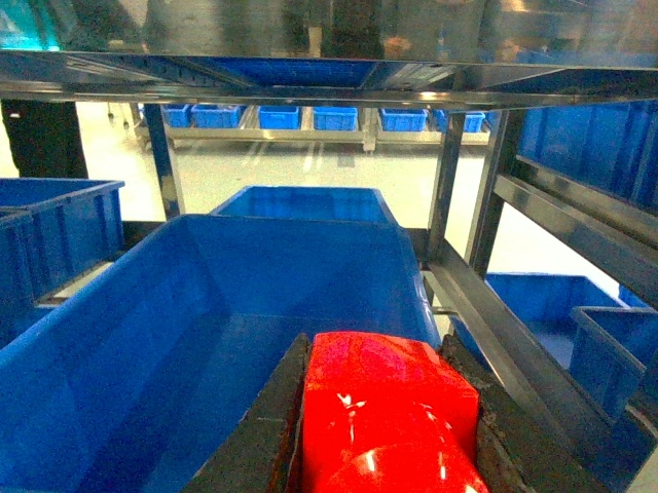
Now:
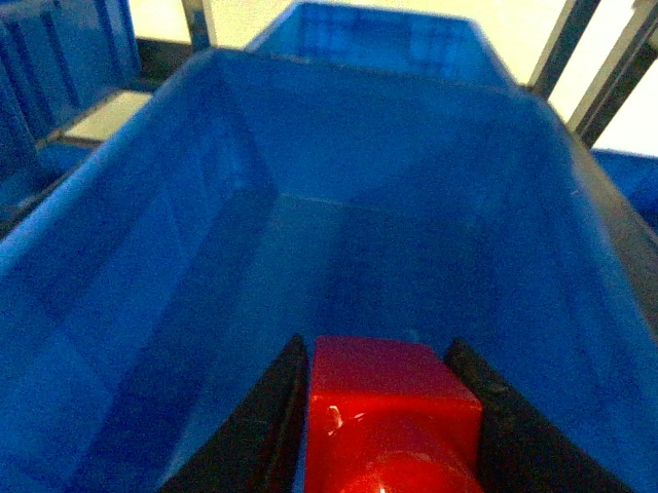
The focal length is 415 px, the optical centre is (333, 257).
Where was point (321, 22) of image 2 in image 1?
[266, 198]
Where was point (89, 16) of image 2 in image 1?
[90, 210]
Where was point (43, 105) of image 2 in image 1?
[46, 271]
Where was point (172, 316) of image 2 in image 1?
[143, 403]
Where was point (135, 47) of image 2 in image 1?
[121, 229]
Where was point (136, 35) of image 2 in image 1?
[122, 220]
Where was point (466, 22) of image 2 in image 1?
[370, 190]
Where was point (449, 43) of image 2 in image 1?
[362, 206]
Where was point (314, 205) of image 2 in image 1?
[258, 320]
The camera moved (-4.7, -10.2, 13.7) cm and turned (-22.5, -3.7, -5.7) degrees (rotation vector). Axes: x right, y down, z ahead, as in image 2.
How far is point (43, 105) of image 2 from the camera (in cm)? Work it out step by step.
Same point in image 1: (46, 271)
Lens distortion: small
With the camera's turn undone = (46, 271) rotated by (22.5, 3.7, 5.7) degrees = (72, 75)
Shift in y = 75 - 105 = -30 px
Pixels from centre = 75 - 257 = -182 px
Depth = (focal length * move down - pixels from centre * move ahead) / shift = (415 * (-10.2) - (-182) * 13.7) / (-30) = (-4233 - (-2493.4)) / (-30) = -1739.6 / (-30) = 58.0 cm
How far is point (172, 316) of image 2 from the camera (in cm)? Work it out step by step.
Same point in image 1: (143, 403)
Lens distortion: small
With the camera's turn undone = (143, 403) rotated by (22.5, 3.7, 5.7) degrees = (178, 216)
Shift in y = 216 - 316 = -100 px
Pixels from centre = 216 - 257 = -41 px
Depth = (focal length * move down - pixels from centre * move ahead) / shift = (415 * (-10.2) - (-41) * 13.7) / (-100) = (-4233 - (-561.7)) / (-100) = -3671.3 / (-100) = 36.7 cm
